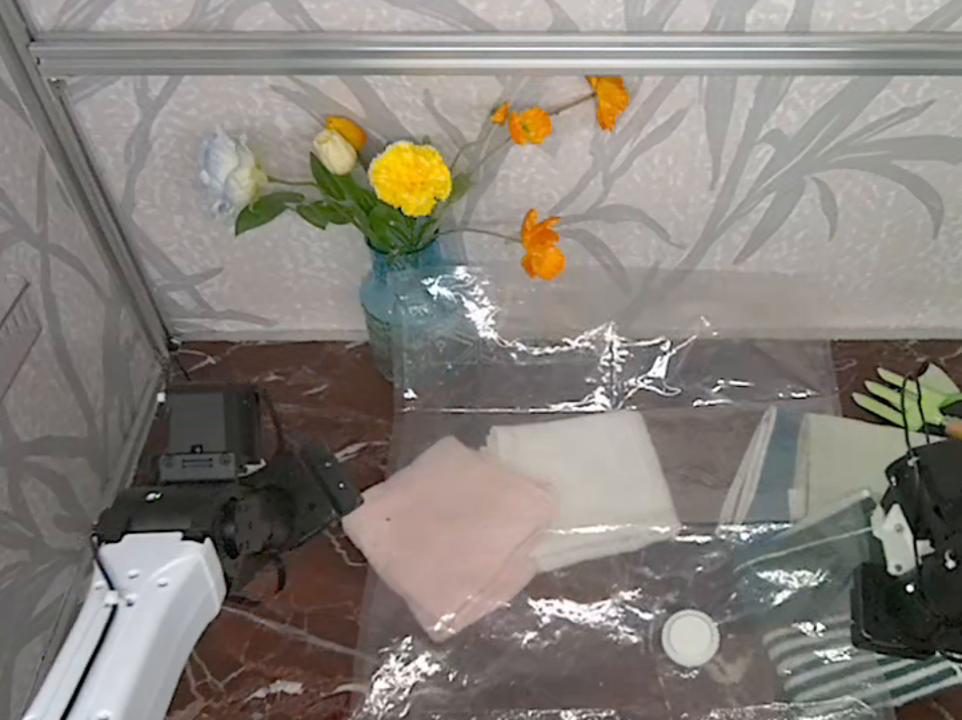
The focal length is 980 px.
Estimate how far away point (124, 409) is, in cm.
120.0
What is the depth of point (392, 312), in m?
1.094
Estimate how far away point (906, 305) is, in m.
1.251
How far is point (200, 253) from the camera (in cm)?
117.1
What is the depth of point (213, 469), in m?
0.656
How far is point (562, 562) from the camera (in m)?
1.006
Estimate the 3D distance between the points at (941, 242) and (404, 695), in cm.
80.2
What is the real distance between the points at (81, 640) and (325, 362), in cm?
73.7
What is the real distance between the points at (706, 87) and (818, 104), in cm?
12.2
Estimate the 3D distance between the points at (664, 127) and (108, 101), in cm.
58.0
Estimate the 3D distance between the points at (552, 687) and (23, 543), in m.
0.558
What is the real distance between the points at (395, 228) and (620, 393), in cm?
30.3
